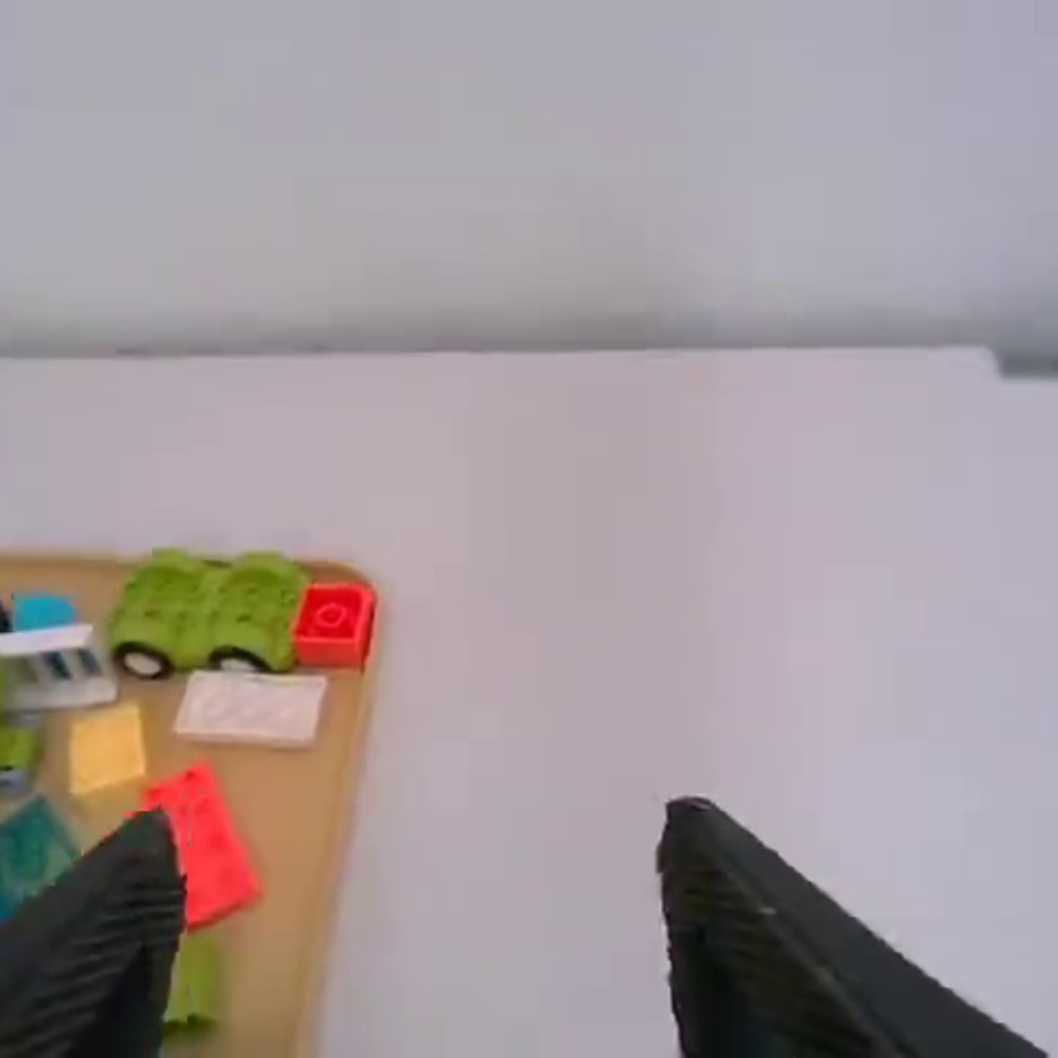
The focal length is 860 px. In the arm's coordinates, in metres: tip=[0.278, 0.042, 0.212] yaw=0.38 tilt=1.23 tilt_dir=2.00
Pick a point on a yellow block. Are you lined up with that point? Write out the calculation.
Yellow block: at (106, 752)
Where the gripper would land if it went straight down: below the image
Gap right in the image ≈ -0.167 m
Gap up in the image ≈ 0.152 m
Image right, in the arm's axes = (cos(yaw), sin(yaw)) = (cos(0.38), sin(0.38)) = (0.929, 0.371)
Image up, in the arm's axes = (-sin(yaw), cos(yaw)) = (-0.371, 0.929)
Move = gap right × image right + gap up × image up = -0.167 × (0.929, 0.371) + 0.152 × (-0.371, 0.929) = (-0.212, 0.079) m
Target = tip + move = (0.278, 0.042) + (-0.212, 0.079) = (0.066, 0.121) m
Distance to move = √((-0.212)² + 0.079²) = 0.226 m
Lined up (within 0.02 m)? 0.226 ≥ 0.02, so no
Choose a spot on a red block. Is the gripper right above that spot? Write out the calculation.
Red block: at (336, 624)
Where the gripper would land if it went straight down: below the image
Gap right in the image ≈ -0.067 m
Gap up in the image ≈ 0.209 m
Image right, in the arm's axes = (cos(yaw), sin(yaw)) = (cos(0.38), sin(0.38)) = (0.929, 0.371)
Image up, in the arm's axes = (-sin(yaw), cos(yaw)) = (-0.371, 0.929)
Move = gap right × image right + gap up × image up = -0.067 × (0.929, 0.371) + 0.209 × (-0.371, 0.929) = (-0.140, 0.169) m
Target = tip + move = (0.278, 0.042) + (-0.140, 0.169) = (0.138, 0.211) m
Distance to move = √((-0.140)² + 0.169²) = 0.219 m
Lined up (within 0.02 m)? 0.219 ≥ 0.02, so no
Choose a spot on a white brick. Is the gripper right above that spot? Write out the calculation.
White brick: at (250, 706)
Where the gripper would land if it went straight down: below the image
Gap right in the image ≈ -0.107 m
Gap up in the image ≈ 0.174 m
Image right, in the arm's axes = (cos(yaw), sin(yaw)) = (cos(0.38), sin(0.38)) = (0.929, 0.371)
Image up, in the arm's axes = (-sin(yaw), cos(yaw)) = (-0.371, 0.929)
Move = gap right × image right + gap up × image up = -0.107 × (0.929, 0.371) + 0.174 × (-0.371, 0.929) = (-0.164, 0.122) m
Target = tip + move = (0.278, 0.042) + (-0.164, 0.122) = (0.114, 0.164) m
Distance to move = √((-0.164)² + 0.122²) = 0.204 m
Lined up (within 0.02 m)? 0.204 ≥ 0.02, so no
